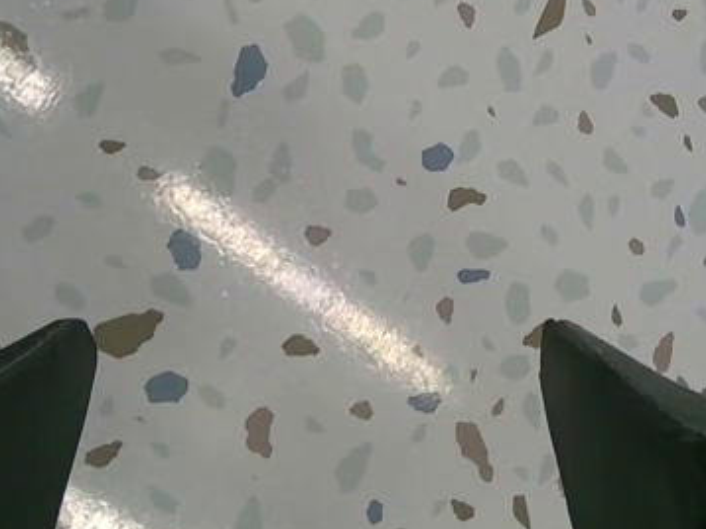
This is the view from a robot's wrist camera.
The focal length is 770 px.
Question: How far is the spot at (8,233) from where the picture was taken? Measure in m. Round it. Leave out the unit.
Answer: 0.26

Question: How far is the spot at (318,60) from where the picture was taken? Measure in m. Round it. Leave out the unit.
Answer: 0.31

Question: How far is the spot at (705,212) from where the picture was taken? Measure in m. Round it. Leave out the unit.
Answer: 0.39

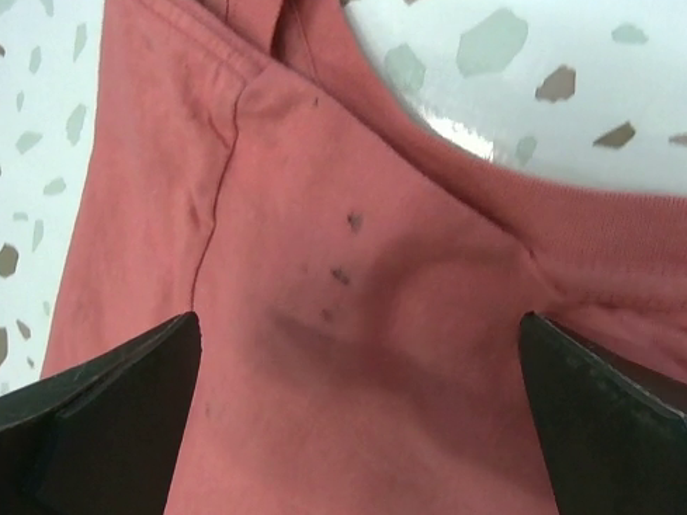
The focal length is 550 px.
Question: How far is the spot at (528,483) from where the picture was taken? Measure in m. Round it. Leave out the unit.
Answer: 0.16

Question: How far is the spot at (159,155) from where the picture was taken? Measure in m. Round it. Leave out the unit.
Answer: 0.20

Question: How far is the spot at (384,382) from where the picture was taken? Measure in m. Round it. Leave out the unit.
Answer: 0.17

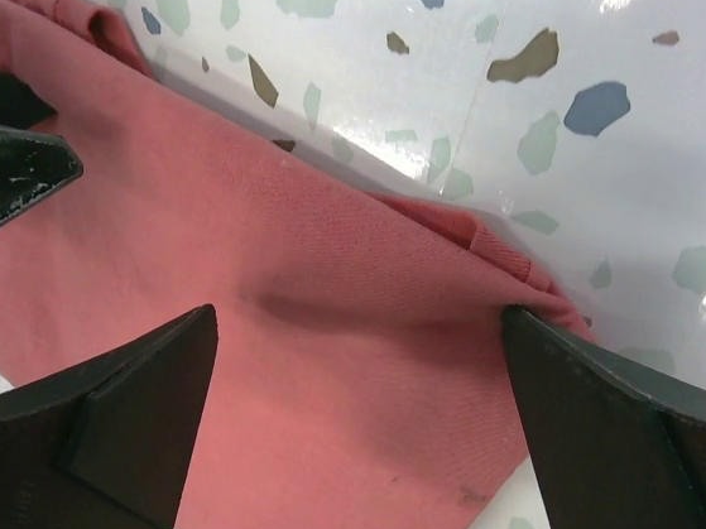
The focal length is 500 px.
Question: How far is the spot at (272,522) from where the picture was taken? Measure in m. Round it. Leave out the unit.
Answer: 0.22

Question: How far is the spot at (462,186) from where the picture was taken? Measure in m. Round it. Leave out the unit.
Answer: 0.15

Question: How far is the spot at (561,81) from where the picture was taken? Measure in m. Round it. Leave out the unit.
Answer: 0.13

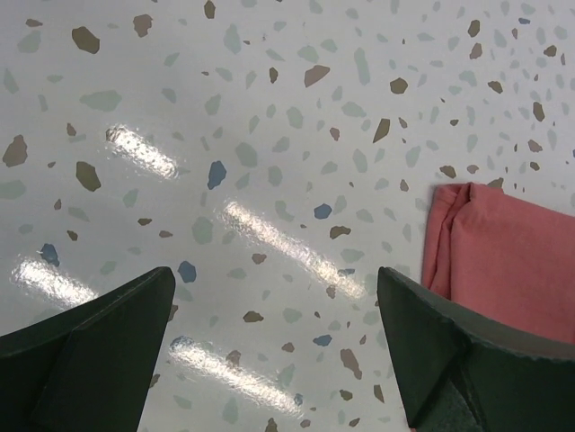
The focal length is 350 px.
Question: How far is the spot at (225,269) from where the picture was taken? Measure in m. Round it. Leave out the unit.
Answer: 0.26

Question: How far is the spot at (509,67) from where the picture was taken? Measure in m. Round it. Leave out the unit.
Answer: 0.35

Question: How far is the spot at (167,220) from where the picture was taken? Measure in m. Round it. Leave out the unit.
Answer: 0.25

